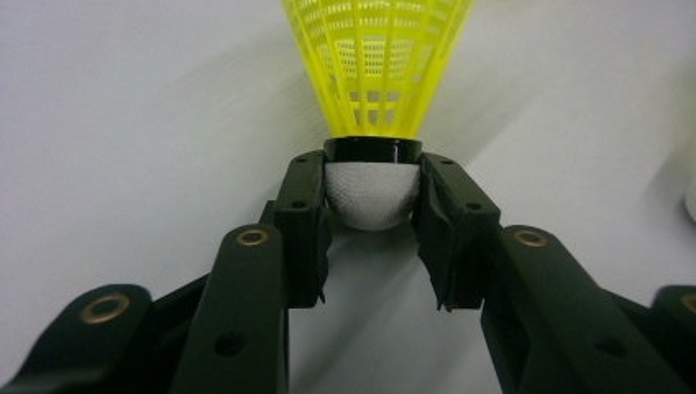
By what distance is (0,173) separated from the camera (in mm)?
111

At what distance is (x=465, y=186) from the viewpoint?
0.269 ft

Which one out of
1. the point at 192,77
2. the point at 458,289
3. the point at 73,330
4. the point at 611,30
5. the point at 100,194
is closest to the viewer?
the point at 73,330

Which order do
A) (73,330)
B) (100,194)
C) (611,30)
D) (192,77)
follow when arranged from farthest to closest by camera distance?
1. (611,30)
2. (192,77)
3. (100,194)
4. (73,330)

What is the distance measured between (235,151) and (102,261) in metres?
0.05

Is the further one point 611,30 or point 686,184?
point 611,30

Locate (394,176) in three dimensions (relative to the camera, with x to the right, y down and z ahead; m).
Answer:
(0.012, -0.005, 0.090)

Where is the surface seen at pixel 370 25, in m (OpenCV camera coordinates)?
(0.005, -0.042, 0.087)

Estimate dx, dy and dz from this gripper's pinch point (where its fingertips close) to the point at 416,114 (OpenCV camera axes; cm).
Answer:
(0.8, -2.4, -1.7)

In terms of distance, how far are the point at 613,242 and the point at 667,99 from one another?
7.2 cm

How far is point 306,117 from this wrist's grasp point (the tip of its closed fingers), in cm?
4.1

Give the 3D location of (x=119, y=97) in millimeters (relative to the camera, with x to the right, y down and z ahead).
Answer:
(-81, -35, 125)

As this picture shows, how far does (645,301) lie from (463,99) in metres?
0.09

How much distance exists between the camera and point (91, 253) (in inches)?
4.04

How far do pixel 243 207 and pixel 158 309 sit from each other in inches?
2.06

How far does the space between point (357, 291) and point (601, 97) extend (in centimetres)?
12.1

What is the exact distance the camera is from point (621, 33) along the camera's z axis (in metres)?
0.15

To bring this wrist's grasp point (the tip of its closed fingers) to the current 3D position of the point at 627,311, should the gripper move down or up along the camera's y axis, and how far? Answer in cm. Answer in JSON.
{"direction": "down", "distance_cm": 1.8}

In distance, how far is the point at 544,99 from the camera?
0.444 ft

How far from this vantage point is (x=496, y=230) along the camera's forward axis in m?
0.07

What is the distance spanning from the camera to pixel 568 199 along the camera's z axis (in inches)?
4.65

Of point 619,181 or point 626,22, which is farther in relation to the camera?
point 626,22

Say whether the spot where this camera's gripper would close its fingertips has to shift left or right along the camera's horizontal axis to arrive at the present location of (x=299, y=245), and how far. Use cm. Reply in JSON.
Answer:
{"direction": "left", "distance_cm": 2.0}

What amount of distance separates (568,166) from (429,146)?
1.94 inches

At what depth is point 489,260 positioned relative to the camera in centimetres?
7.4

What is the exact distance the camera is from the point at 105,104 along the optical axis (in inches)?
4.88

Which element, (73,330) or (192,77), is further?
(192,77)
